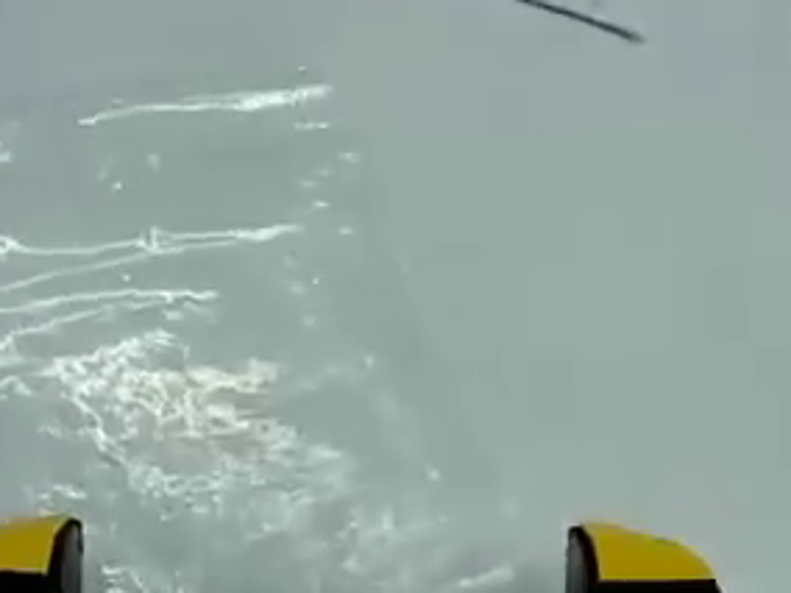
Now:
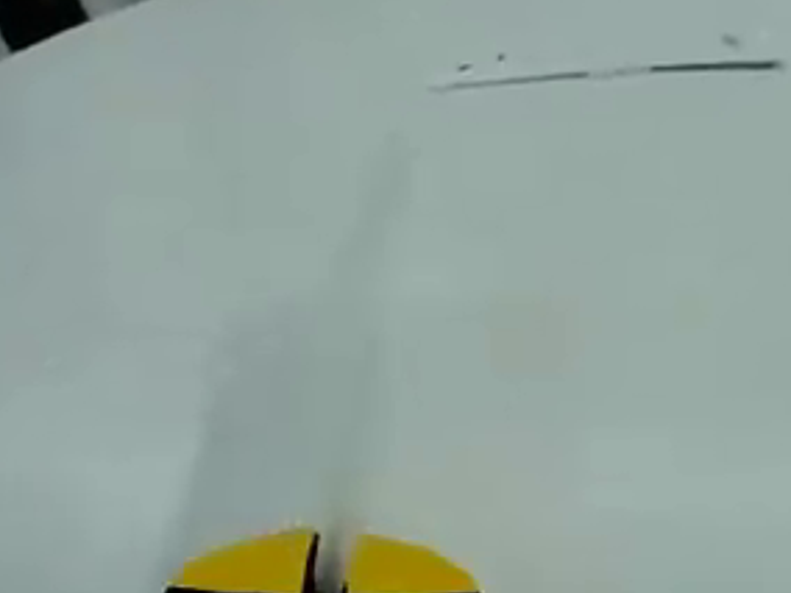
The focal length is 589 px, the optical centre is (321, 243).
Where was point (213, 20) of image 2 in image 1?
out of view
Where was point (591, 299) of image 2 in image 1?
[202, 115]
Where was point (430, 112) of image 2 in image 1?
out of view
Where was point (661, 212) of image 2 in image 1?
[349, 81]
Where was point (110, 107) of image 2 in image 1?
out of view
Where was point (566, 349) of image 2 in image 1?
[138, 142]
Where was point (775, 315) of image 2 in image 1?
[382, 208]
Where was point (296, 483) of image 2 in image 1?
out of view
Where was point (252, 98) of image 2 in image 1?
out of view
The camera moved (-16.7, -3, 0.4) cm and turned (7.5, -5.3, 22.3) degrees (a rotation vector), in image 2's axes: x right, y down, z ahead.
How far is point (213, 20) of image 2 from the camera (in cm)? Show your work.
Match in image 1: out of view, so can't triangulate
Depth by eye ≈ 78.6 cm
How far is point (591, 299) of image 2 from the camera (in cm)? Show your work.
Match in image 1: (202, 115)
Lens distortion: too large to triangulate
Depth by eye ≈ 25.5 cm
